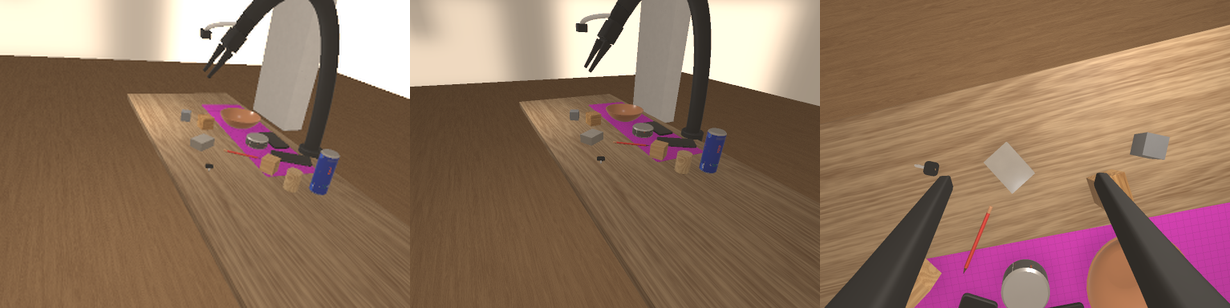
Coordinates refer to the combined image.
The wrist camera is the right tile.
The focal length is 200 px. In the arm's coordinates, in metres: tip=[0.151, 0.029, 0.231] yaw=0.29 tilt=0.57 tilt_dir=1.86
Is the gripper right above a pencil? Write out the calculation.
Pencil: at (977, 238)
Going straight down, the gripper lands at: (1023, 160)
Offset right in the image ≈ -0.086 m
Offset up in the image ≈ -0.144 m
Image right, in the arm's axes = (cos(yaw), sin(yaw)) = (cos(0.29), sin(0.29)) = (0.958, 0.286)
Image up, in the arm's axes = (-sin(yaw), cos(yaw)) = (-0.286, 0.958)
Move = offset right · image right + offset up · image up = -0.086 · (0.958, 0.286) + (-0.144) · (-0.286, 0.958) = (-0.041, -0.163) m
Target = tip + move = (0.151, 0.029) + (-0.041, -0.163) = (0.110, -0.134) m
Length of the move = √((-0.041)² + (-0.163)²) = 0.168 m
Lined up (within 0.02 m)? 0.168 ≥ 0.02, so no
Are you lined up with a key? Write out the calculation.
Key: at (929, 168)
Going straight down, the gripper lands at: (1023, 160)
Offset right in the image ≈ -0.173 m
Offset up in the image ≈ -0.013 m
Image right, in the arm's axes = (cos(yaw), sin(yaw)) = (cos(0.29), sin(0.29)) = (0.958, 0.286)
Image up, in the arm's axes = (-sin(yaw), cos(yaw)) = (-0.286, 0.958)
Move = offset right · image right + offset up · image up = -0.173 · (0.958, 0.286) + (-0.013) · (-0.286, 0.958) = (-0.162, -0.062) m
Target = tip + move = (0.151, 0.029) + (-0.162, -0.062) = (-0.011, -0.033) m
Length of the move = √((-0.162)² + (-0.062)²) = 0.173 m
Lined up (within 0.02 m)? 0.173 ≥ 0.02, so no
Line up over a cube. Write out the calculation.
Cube: at (1150, 145)
Going straight down, the gripper lands at: (1023, 160)
Offset right in the image ≈ 0.215 m
Offset up in the image ≈ 0.020 m
Image right, in the arm's axes = (cos(yaw), sin(yaw)) = (cos(0.29), sin(0.29)) = (0.958, 0.286)
Image up, in the arm's axes = (-sin(yaw), cos(yaw)) = (-0.286, 0.958)
Move = offset right · image right + offset up · image up = 0.215 · (0.958, 0.286) + 0.020 · (-0.286, 0.958) = (0.200, 0.081) m
Target = tip + move = (0.151, 0.029) + (0.200, 0.081) = (0.351, 0.110) m
Length of the move = √(0.200² + 0.081²) = 0.216 m
Lined up already (within 0.02 m)? 0.216 ≥ 0.02, so no
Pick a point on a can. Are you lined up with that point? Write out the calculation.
Can: at (1025, 286)
Going straight down, the gripper lands at: (1023, 160)
Offset right in the image ≈ 0.000 m
Offset up in the image ≈ -0.214 m
Image right, in the arm's axes = (cos(yaw), sin(yaw)) = (cos(0.29), sin(0.29)) = (0.958, 0.286)
Image up, in the arm's axes = (-sin(yaw), cos(yaw)) = (-0.286, 0.958)
Move = offset right · image right + offset up · image up = 0.000 · (0.958, 0.286) + (-0.214) · (-0.286, 0.958) = (0.061, -0.205) m
Target = tip + move = (0.151, 0.029) + (0.061, -0.205) = (0.212, -0.176) m
Length of the move = √(0.061² + (-0.205)²) = 0.214 m
Lined up (within 0.02 m)? 0.214 ≥ 0.02, so no
